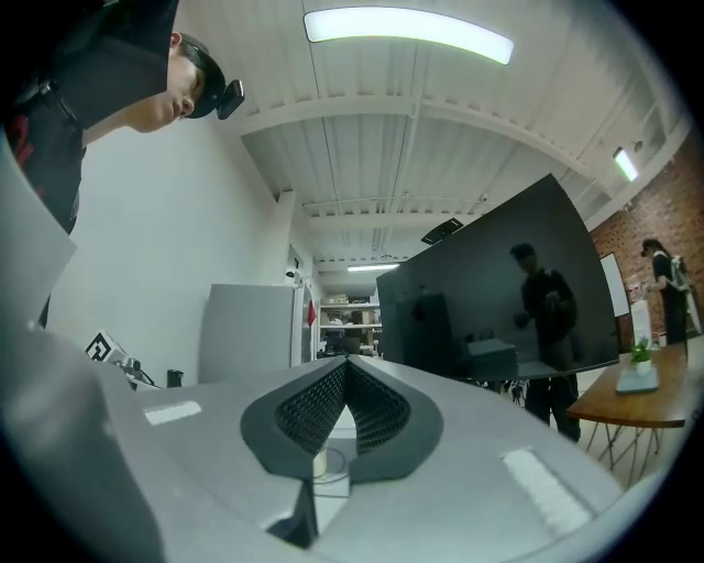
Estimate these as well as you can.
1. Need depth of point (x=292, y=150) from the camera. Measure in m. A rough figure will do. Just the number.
1.4
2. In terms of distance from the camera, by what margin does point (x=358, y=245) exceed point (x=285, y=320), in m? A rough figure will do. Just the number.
2.4
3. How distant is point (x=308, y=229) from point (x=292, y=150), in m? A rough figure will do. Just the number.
1.1
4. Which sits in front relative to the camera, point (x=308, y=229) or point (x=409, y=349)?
point (x=409, y=349)
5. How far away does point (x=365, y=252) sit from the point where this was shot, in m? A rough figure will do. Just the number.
3.5
